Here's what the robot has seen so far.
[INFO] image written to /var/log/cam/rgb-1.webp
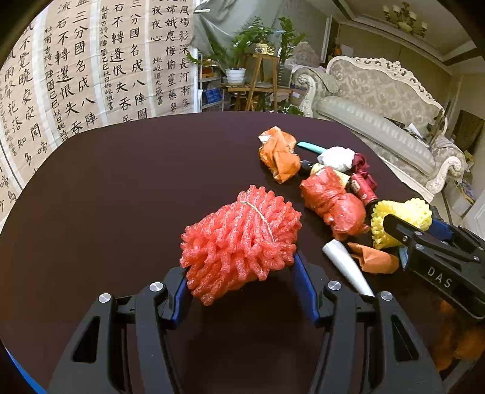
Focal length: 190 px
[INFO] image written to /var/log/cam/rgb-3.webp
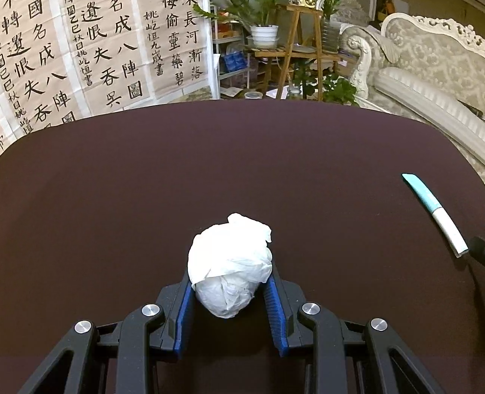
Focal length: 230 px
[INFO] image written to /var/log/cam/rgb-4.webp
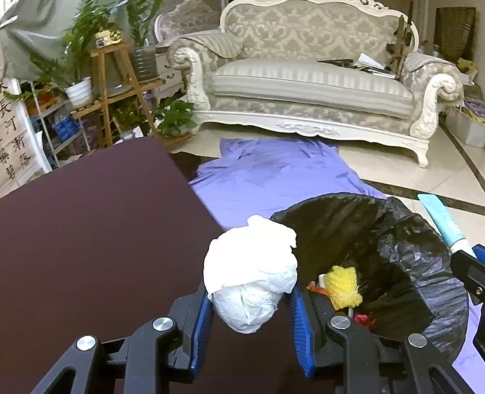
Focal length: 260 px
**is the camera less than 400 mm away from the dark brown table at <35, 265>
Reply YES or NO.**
YES

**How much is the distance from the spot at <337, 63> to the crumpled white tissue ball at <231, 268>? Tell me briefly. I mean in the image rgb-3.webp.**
2853 mm

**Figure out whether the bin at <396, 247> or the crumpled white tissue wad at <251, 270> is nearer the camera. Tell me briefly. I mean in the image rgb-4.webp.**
the crumpled white tissue wad

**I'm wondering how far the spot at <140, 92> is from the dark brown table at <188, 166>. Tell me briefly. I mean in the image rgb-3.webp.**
I'd say 863 mm.

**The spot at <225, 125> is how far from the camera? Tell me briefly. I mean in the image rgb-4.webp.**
The camera is 1848 mm from the spot at <225, 125>.

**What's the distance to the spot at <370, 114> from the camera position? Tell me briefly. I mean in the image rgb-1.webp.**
1239 mm.

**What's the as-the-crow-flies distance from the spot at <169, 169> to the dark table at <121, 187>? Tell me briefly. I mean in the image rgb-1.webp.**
They're about 67 mm apart.

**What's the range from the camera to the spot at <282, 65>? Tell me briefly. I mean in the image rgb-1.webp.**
I'd estimate 1206 mm.

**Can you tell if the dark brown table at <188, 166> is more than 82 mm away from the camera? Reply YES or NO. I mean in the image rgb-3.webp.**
YES

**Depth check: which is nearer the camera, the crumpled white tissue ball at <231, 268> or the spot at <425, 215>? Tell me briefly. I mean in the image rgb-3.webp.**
The crumpled white tissue ball at <231, 268>, it seems.

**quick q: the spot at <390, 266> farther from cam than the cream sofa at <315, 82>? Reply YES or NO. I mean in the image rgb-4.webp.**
NO

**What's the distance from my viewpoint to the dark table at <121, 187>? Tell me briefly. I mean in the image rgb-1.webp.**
It's 197 mm away.

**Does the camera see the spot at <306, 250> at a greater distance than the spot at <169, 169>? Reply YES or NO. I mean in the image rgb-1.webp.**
NO

